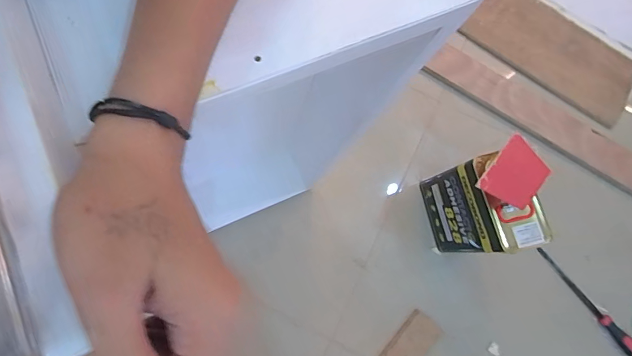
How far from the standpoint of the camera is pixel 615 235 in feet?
3.094

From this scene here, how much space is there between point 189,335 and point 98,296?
35 mm

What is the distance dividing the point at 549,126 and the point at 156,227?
3.298 feet

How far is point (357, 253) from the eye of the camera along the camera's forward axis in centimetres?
87.4

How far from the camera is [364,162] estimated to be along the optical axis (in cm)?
90.5

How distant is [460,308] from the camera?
86.1 centimetres

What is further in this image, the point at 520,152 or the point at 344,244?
the point at 344,244

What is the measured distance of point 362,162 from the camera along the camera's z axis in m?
0.905

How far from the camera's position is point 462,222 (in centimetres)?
76.4

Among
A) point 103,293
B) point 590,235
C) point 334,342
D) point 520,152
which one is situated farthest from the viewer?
point 590,235

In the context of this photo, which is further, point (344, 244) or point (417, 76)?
point (417, 76)

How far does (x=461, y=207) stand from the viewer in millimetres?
755

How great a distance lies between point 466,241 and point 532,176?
16.9cm

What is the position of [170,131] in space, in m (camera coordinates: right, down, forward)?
(-0.066, -0.021, 0.170)

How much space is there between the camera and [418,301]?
85.9 cm

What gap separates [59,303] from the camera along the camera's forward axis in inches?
5.56

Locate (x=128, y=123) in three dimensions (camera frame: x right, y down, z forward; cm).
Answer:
(-7.8, -2.2, 15.4)

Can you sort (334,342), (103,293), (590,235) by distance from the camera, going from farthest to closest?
1. (590,235)
2. (334,342)
3. (103,293)

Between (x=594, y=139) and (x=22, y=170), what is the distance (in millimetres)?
1122

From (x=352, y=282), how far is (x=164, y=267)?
0.758 meters

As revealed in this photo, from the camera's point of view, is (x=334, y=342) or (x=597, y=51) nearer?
(x=334, y=342)

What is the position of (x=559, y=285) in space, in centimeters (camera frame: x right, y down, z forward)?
(52.1, 23.1, 90.0)

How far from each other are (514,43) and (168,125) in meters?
1.080
